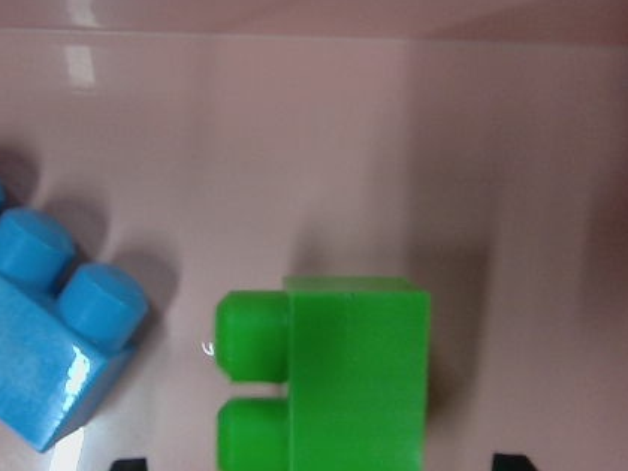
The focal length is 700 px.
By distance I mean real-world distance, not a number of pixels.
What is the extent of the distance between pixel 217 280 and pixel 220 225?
0.02 m

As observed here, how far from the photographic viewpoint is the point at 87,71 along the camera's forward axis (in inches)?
9.91

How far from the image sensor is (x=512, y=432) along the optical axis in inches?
9.76

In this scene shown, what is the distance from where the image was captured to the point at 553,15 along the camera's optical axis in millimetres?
223

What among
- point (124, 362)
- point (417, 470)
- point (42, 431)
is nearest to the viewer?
point (417, 470)

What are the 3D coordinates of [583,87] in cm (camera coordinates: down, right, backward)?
(-5.1, 9.3, -24.8)

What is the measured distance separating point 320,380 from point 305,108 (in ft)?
0.34

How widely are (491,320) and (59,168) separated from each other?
16.6 centimetres

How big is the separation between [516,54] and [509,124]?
0.03 m

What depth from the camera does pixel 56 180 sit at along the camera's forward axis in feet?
0.83

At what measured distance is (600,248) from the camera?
0.25 m

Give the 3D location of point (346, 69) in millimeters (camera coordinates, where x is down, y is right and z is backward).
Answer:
(-59, 11, -249)

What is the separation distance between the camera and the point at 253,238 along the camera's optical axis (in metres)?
0.25

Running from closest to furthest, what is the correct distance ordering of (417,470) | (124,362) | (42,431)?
(417,470) < (42,431) < (124,362)

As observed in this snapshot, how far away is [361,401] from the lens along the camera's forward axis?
19.0 cm

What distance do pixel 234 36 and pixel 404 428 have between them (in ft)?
0.49

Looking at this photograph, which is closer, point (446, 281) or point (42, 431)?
point (42, 431)

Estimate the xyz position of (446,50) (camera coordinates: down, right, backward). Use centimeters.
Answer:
(-6.5, 4.6, -24.9)

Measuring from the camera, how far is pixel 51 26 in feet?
0.81

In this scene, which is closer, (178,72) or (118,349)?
(118,349)

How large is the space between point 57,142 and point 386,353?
0.15m

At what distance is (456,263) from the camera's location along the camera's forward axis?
249 millimetres

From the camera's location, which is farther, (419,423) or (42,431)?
(42,431)
